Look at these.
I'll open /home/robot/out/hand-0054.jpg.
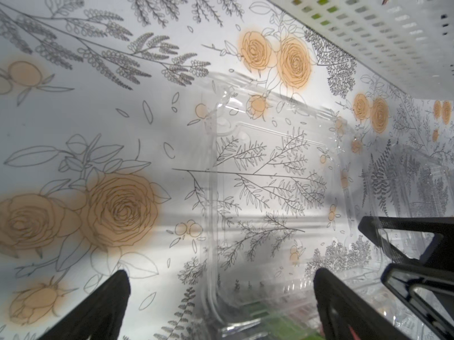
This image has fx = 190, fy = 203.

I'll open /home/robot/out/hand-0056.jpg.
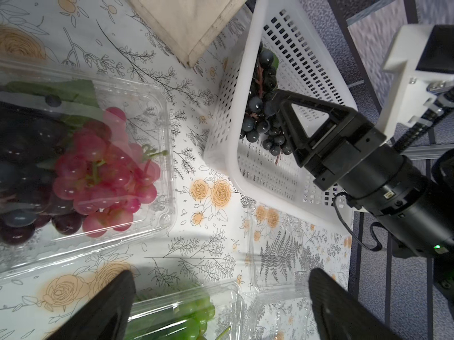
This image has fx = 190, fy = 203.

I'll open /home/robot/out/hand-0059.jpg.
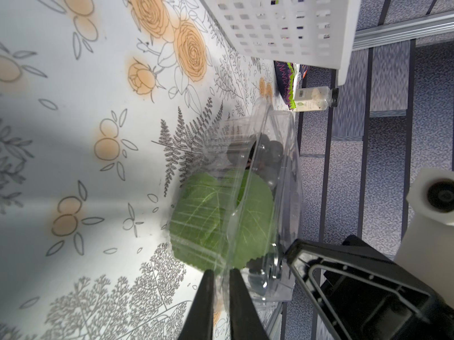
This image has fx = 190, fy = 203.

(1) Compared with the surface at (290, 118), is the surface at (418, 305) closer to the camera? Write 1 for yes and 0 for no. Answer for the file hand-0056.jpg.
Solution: 0
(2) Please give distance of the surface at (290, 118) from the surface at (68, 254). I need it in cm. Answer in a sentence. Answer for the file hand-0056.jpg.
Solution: The surface at (68, 254) lies at a distance from the surface at (290, 118) of about 25 centimetres.
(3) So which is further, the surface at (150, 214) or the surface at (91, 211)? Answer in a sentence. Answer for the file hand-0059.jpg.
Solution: Checking the surface at (150, 214) against the surface at (91, 211), the farther from the camera turns out to be the surface at (150, 214).
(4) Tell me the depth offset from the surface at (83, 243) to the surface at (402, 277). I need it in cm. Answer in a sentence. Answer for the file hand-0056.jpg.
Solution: Behind the surface at (83, 243), at a greater camera distance, sits the surface at (402, 277), by 45 centimetres.
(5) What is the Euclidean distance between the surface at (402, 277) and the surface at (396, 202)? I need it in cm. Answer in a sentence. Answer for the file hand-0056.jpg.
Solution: The distance separating the surface at (402, 277) and the surface at (396, 202) is roughly 68 centimetres.
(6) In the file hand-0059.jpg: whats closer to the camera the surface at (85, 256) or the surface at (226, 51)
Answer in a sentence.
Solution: The surface at (85, 256) and the surface at (226, 51) differ in depth, and the closer of them is the surface at (85, 256).
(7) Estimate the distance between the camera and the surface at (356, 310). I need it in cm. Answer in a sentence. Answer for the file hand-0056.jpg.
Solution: Along the camera's viewing axis, the surface at (356, 310) is 7 centimetres out.
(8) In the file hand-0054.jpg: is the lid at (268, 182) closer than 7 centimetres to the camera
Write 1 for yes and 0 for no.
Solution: 0
